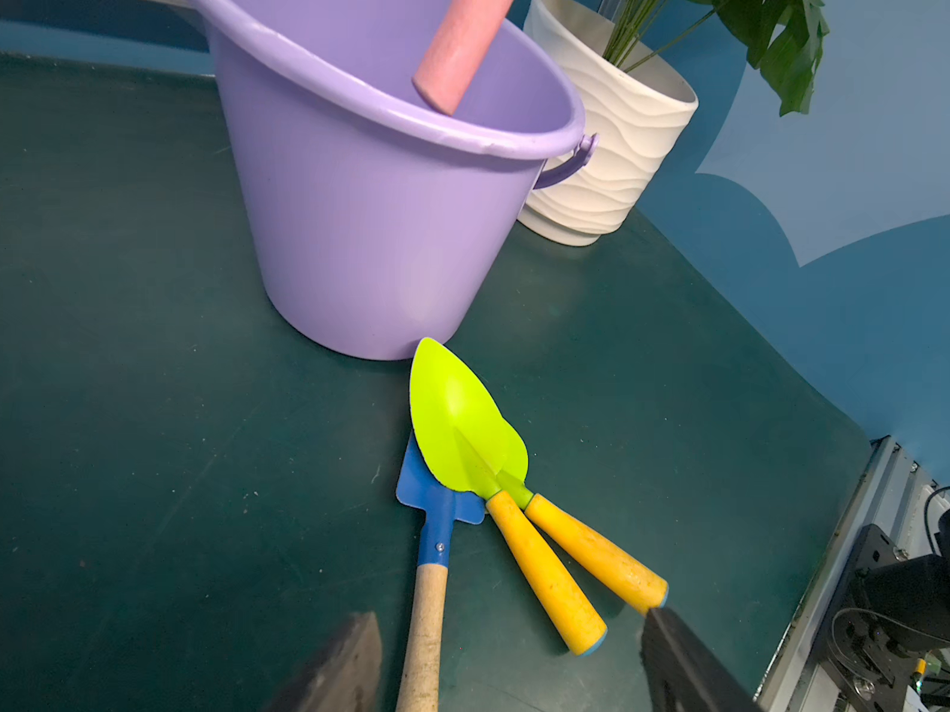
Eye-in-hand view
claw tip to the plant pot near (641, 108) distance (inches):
16
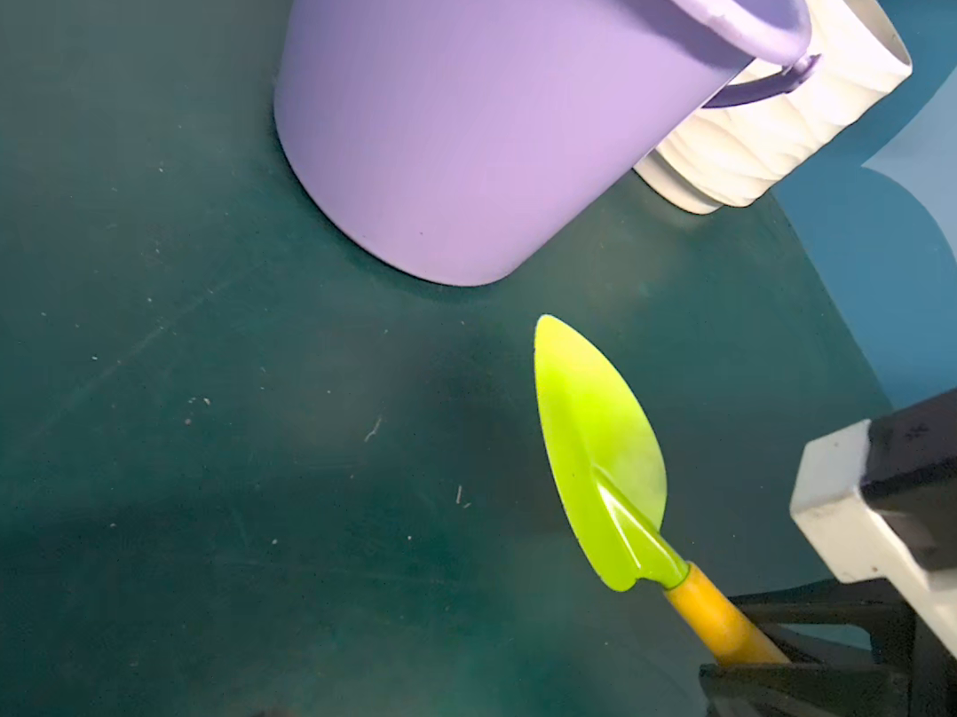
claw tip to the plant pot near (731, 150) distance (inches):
18
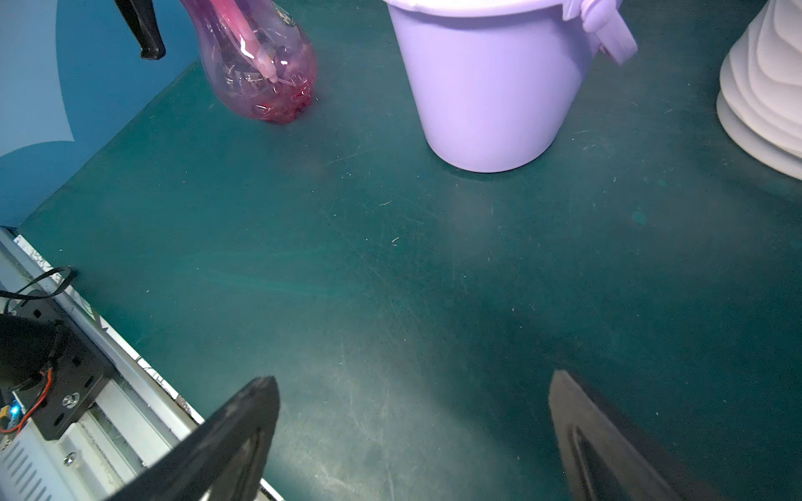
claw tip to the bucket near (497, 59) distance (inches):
8
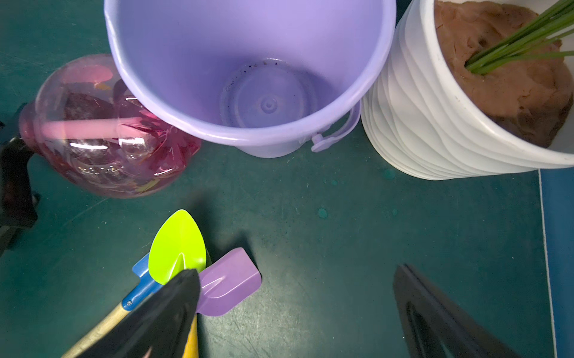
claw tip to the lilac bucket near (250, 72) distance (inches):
12
